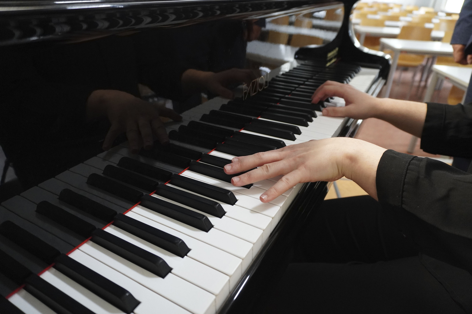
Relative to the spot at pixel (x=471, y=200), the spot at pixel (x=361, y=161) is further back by 83mm.
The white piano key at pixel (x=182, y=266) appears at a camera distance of 351mm.
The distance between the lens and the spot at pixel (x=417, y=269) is 453mm.
